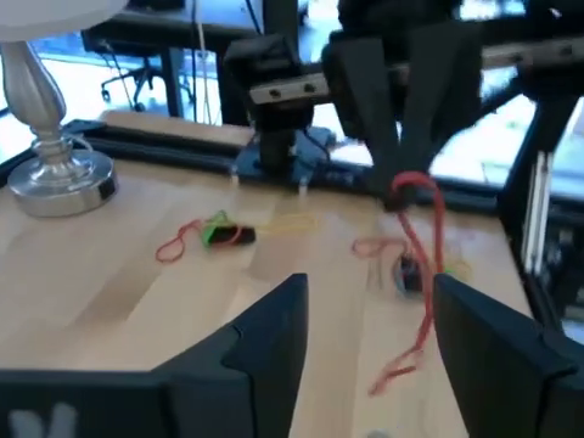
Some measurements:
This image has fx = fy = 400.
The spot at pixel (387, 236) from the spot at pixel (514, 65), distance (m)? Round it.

My estimate is 0.36 m.

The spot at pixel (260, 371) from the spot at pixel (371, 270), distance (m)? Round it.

My estimate is 0.43 m.

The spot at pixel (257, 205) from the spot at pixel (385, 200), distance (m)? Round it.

My estimate is 0.43 m.

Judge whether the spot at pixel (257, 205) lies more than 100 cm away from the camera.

no

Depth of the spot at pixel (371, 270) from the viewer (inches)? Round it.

It's about 19 in away.

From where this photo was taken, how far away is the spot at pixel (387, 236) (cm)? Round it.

53 cm from the camera.

